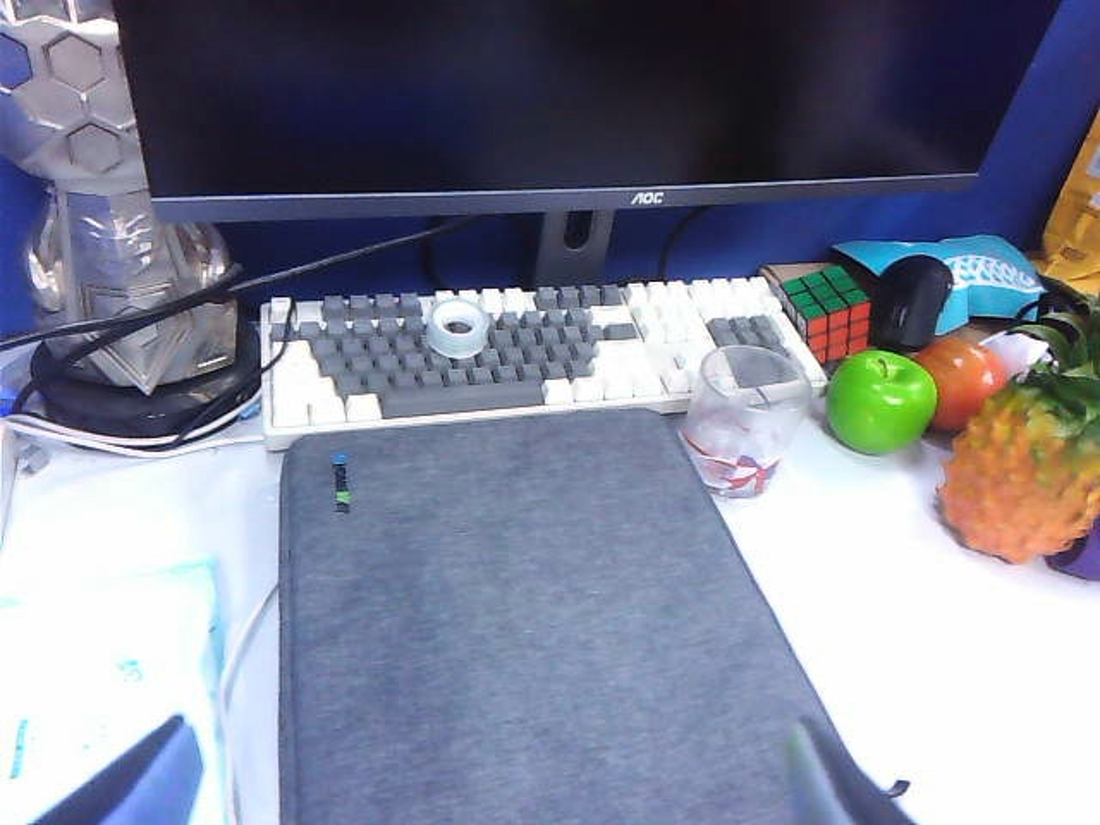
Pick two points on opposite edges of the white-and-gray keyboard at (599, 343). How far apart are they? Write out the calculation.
Real size ≈ 42.5 cm
Opposite edges: (265, 375), (791, 325)
Apparent size = sqrt((791 - 265)^2 + (375 - 325)^2) = 528 px
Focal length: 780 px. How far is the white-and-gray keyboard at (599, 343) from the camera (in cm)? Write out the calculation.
Depth = focal length * real size / apparent size = 780 * 42.5 / 528 = 62.8 cm
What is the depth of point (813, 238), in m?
0.791
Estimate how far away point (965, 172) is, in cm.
63.7
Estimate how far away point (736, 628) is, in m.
0.453
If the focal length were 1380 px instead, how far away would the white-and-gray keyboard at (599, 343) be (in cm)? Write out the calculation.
Depth = focal length * real size / apparent size = 1380 * 42.5 / 528 = 111.1 cm
